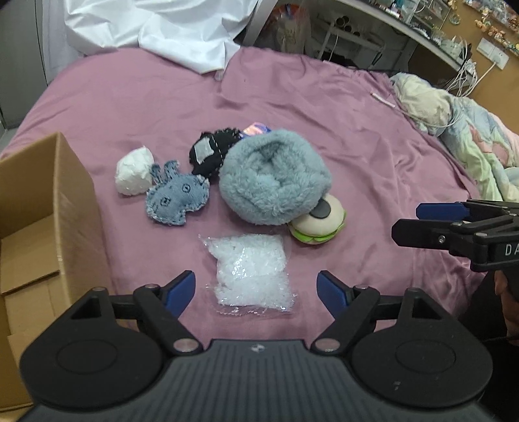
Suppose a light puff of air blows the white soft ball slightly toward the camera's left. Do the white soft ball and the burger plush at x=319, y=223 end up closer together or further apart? Further apart
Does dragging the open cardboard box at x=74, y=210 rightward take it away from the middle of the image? No
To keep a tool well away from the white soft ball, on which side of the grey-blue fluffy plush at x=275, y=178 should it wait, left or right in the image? Right
